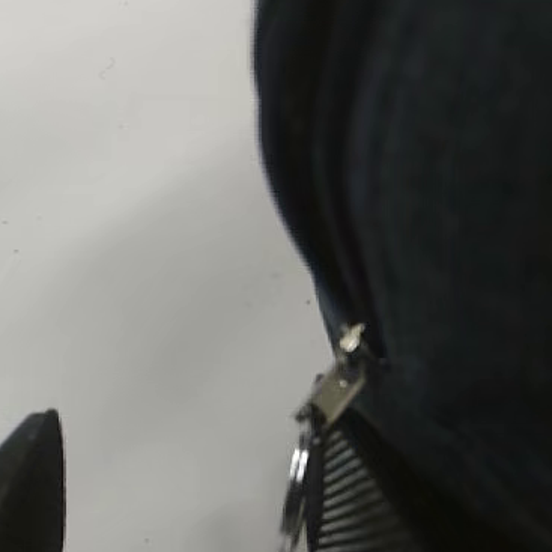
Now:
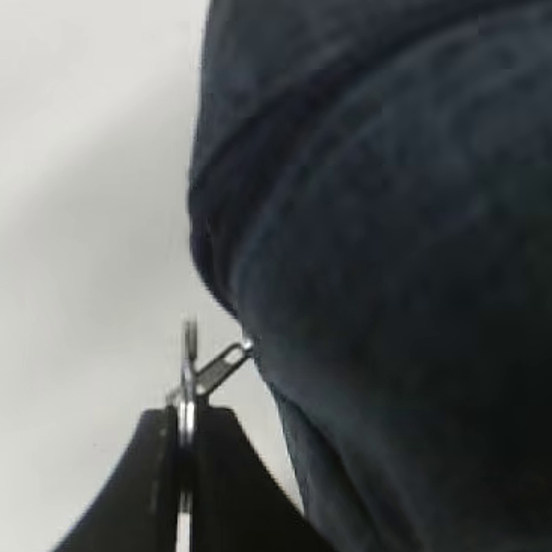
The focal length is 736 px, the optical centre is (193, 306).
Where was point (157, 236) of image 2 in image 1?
[213, 287]
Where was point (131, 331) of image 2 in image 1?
[179, 396]
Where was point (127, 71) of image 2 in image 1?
[185, 120]
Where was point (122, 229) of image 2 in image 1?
[173, 280]
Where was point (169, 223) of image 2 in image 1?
[228, 272]
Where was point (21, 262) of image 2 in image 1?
[56, 319]
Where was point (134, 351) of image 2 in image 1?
[182, 419]
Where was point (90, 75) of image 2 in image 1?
[146, 127]
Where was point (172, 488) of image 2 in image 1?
on the gripper
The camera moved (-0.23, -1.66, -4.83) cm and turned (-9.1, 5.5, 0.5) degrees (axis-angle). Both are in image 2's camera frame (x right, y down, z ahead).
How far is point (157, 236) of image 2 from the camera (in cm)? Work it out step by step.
In image 1: (213, 287)
Lens distortion: small
Without the rotation = (213, 287) rotated by (9.1, -5.5, -0.5) degrees = (141, 168)
Parallax in y = 168 - 236 = -68 px
Pixels from centre = 168 - 306 = -138 px
Depth = (focal length · move down - pixels from centre · move ahead) / parallax = (736 · (-1.66) - (-138) · (-4.83)) / (-68) = (-1221.76 - 666.54) / (-68) = -1888.3 / (-68) = 27.8 cm
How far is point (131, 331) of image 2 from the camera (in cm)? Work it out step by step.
In image 1: (179, 396)
Lens distortion: small
Without the rotation = (179, 396) rotated by (9.1, -5.5, -0.5) degrees = (108, 279)
Parallax in y = 279 - 331 = -52 px
Pixels from centre = 279 - 306 = -27 px
Depth = (focal length · move down - pixels from centre · move ahead) / parallax = (736 · (-1.66) - (-27) · (-4.83)) / (-52) = (-1221.76 - 130.41) / (-52) = -1352.17 / (-52) = 26.0 cm
